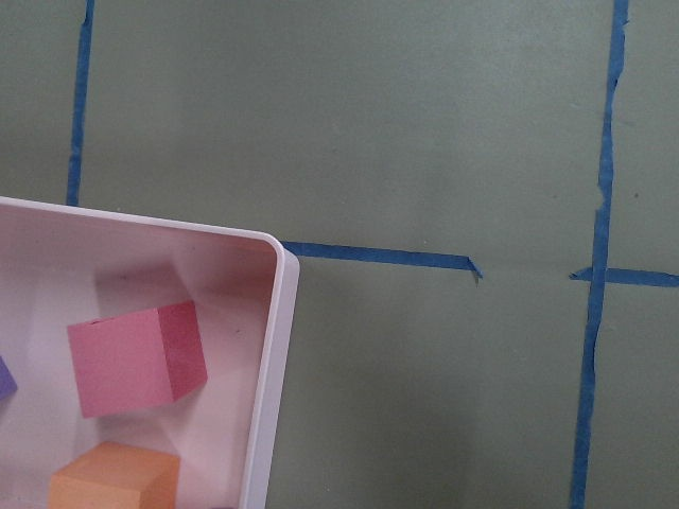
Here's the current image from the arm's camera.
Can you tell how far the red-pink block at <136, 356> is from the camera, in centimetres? 31.3
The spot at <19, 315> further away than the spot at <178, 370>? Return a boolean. True
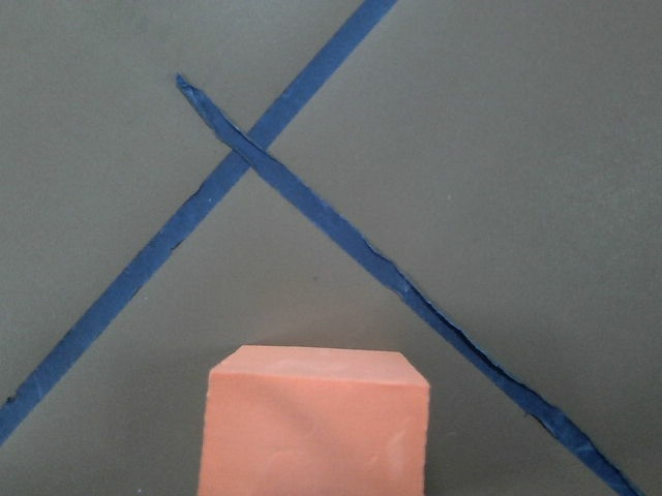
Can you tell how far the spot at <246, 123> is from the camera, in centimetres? 19.0
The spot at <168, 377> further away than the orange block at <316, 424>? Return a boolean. True
